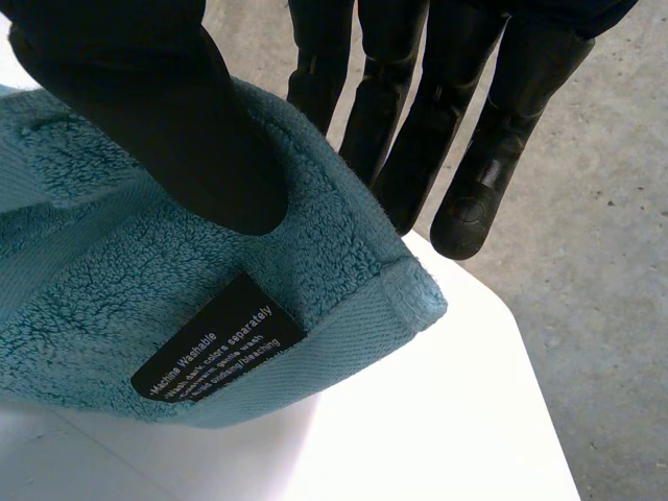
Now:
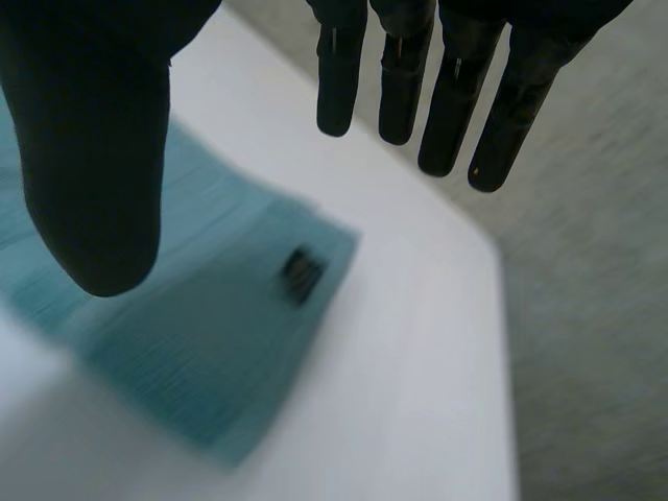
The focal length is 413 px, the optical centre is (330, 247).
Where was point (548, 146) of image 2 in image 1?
[551, 206]
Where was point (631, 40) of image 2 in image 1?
[620, 106]
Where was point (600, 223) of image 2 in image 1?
[609, 278]
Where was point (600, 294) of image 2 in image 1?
[617, 349]
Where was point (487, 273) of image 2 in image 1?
[511, 339]
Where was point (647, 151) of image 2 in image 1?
[647, 207]
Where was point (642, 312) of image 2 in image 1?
[661, 364]
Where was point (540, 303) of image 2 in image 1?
[556, 361]
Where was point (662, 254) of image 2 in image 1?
out of view
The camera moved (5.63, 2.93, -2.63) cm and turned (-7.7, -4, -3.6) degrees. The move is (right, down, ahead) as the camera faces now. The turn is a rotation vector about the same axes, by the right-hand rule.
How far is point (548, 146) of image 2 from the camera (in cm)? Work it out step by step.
Same point in image 1: (551, 206)
Lens distortion: small
Corrected for the turn = (551, 206) rotated by (7.7, 4, 3.6) degrees = (599, 162)
Shift in x = 599 - 548 = 51 px
Pixels from centre = 599 - 330 = 269 px
Depth = (focal length * move right - pixels from centre * move ahead) / shift = (413 * 5.63 - 269 * (-2.63)) / 51 = (2325.19 - (-707.47)) / 51 = 3032.66 / 51 = 59.5 cm
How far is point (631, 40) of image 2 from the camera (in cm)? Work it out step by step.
Same point in image 1: (620, 106)
Lens distortion: small
Corrected for the turn = (620, 106) rotated by (7.7, 4, 3.6) degrees = (695, 53)
Shift in x = 695 - 631 = 64 px
Pixels from centre = 695 - 330 = 365 px
Depth = (focal length * move right - pixels from centre * move ahead) / shift = (413 * 5.63 - 365 * (-2.63)) / 64 = (2325.19 - (-959.95)) / 64 = 3285.14 / 64 = 51.3 cm
